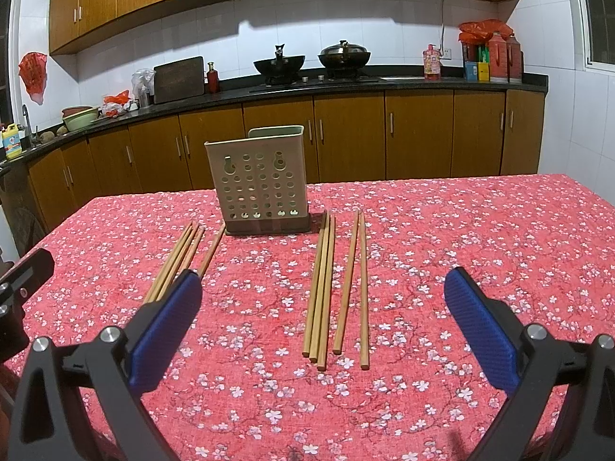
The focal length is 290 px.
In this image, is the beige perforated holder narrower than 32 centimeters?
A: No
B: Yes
B
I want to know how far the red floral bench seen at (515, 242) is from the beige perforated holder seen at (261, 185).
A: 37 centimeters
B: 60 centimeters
A
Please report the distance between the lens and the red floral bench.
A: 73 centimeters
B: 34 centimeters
B
